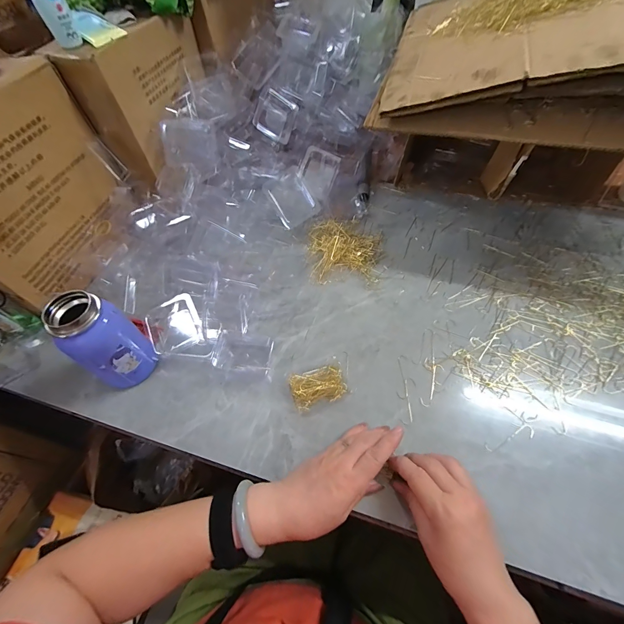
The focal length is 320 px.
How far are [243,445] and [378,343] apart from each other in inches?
8.96

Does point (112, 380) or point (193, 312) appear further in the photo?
point (193, 312)

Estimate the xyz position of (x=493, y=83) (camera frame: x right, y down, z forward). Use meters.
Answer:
(0.220, -0.277, 0.384)

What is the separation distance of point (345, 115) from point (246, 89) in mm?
214

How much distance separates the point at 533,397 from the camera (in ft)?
1.32

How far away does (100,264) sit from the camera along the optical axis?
57.4cm

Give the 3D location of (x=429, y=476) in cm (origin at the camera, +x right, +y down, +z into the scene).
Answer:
(11.6, 16.3, 31.2)

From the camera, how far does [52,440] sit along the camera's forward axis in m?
0.63

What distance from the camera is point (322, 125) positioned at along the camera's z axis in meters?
0.68

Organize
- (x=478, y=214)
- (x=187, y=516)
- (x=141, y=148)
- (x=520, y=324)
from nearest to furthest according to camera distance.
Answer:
(x=187, y=516), (x=520, y=324), (x=141, y=148), (x=478, y=214)

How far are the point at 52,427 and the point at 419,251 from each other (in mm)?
778

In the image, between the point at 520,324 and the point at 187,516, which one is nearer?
the point at 187,516

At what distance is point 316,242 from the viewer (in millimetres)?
574

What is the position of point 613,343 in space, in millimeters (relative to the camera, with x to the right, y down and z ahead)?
(419, 44, 441)

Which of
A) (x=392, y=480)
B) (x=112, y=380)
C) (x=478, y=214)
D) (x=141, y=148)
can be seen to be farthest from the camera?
(x=478, y=214)

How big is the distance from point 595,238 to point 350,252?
435 millimetres

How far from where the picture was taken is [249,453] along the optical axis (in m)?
0.39

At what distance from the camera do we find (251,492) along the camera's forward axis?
320 millimetres

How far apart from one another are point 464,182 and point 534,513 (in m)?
0.60

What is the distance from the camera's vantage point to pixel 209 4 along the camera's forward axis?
61.0 centimetres

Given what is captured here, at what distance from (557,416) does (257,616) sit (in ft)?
1.37

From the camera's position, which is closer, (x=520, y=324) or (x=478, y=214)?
(x=520, y=324)

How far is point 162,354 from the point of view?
465mm
